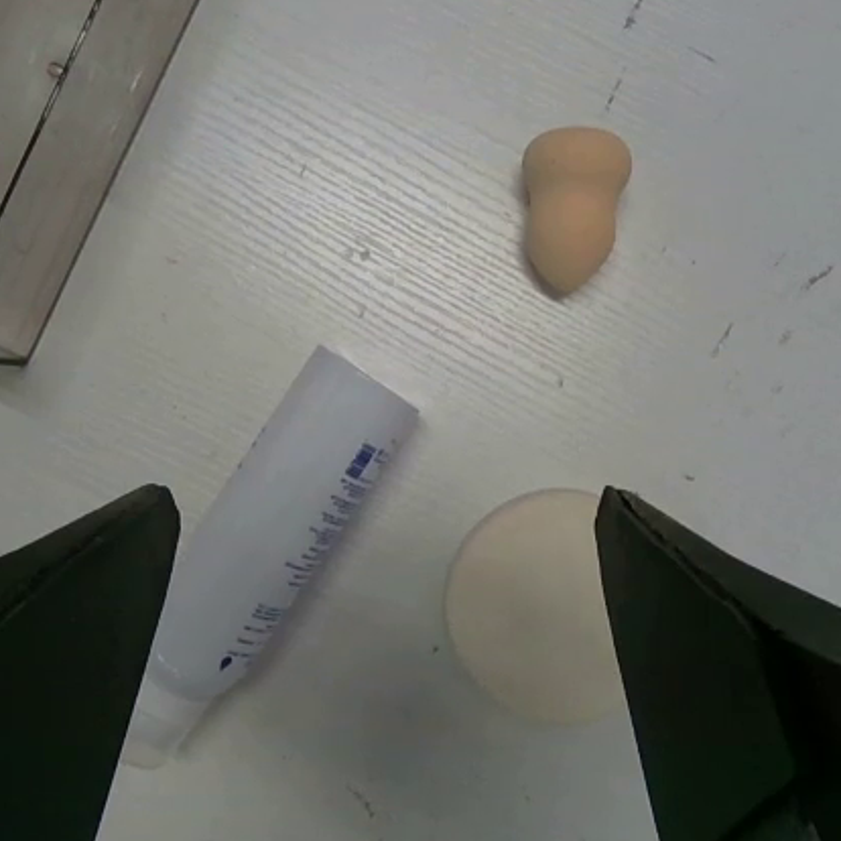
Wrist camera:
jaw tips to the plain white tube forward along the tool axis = 0.058 meters
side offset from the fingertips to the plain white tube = left: 0.046 meters
